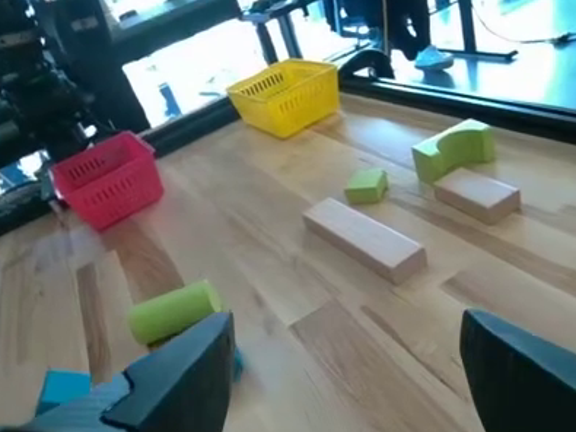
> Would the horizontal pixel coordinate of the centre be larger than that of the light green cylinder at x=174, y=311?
yes
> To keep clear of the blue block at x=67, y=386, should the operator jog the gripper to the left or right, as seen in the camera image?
right
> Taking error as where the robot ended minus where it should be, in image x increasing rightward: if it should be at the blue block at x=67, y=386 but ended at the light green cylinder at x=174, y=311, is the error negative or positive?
positive
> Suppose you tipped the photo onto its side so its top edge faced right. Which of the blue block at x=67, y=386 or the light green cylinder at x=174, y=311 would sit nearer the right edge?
the light green cylinder
